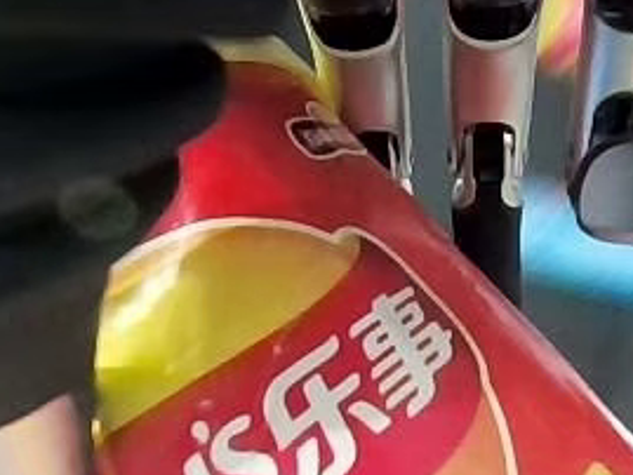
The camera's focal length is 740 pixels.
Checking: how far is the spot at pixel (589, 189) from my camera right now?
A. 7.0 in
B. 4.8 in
B.
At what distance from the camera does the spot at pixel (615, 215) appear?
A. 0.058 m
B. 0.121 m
B.
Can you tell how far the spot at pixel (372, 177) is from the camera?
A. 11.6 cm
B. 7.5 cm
A.
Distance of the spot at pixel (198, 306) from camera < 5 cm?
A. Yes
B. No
B.
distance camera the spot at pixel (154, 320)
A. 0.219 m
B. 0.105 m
B.
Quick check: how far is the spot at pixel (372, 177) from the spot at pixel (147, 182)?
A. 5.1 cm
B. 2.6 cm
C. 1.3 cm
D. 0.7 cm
A.
